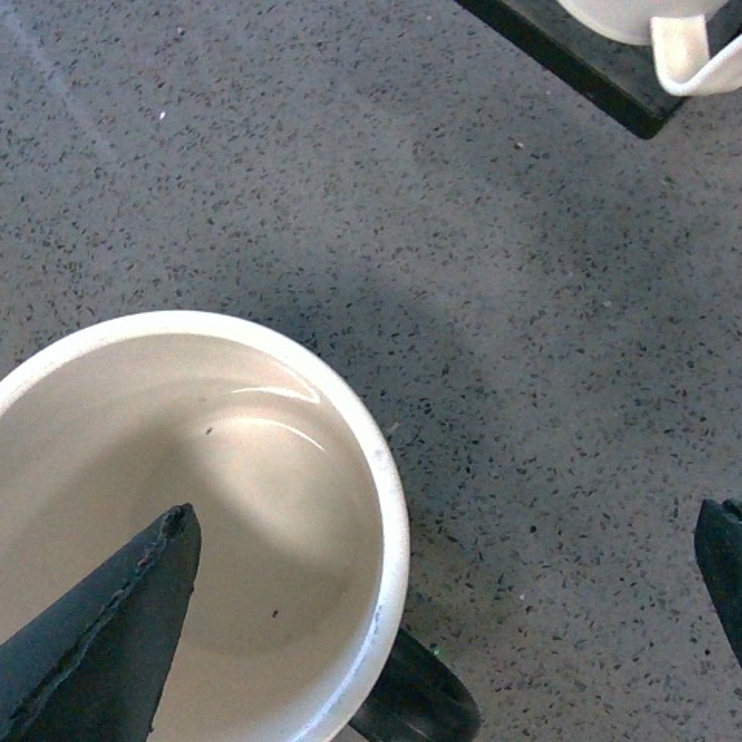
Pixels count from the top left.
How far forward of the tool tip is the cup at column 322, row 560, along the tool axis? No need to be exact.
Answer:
7 cm from the fingertips.
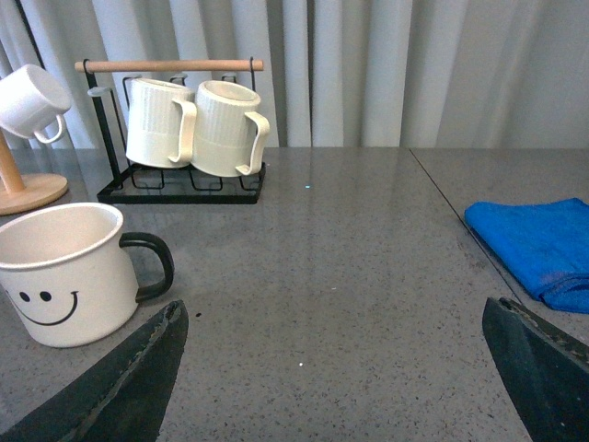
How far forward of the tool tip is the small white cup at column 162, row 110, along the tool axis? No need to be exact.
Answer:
37 cm from the fingertips.
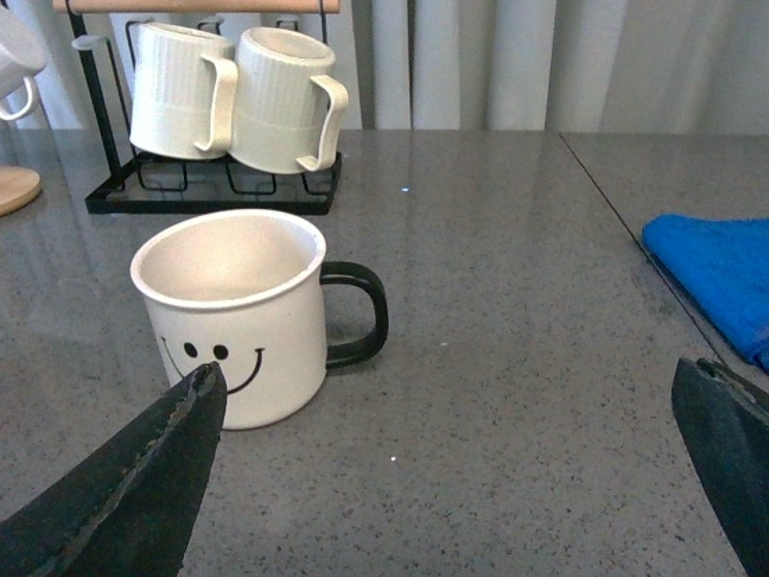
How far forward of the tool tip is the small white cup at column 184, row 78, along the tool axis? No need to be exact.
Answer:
37 cm from the fingertips.
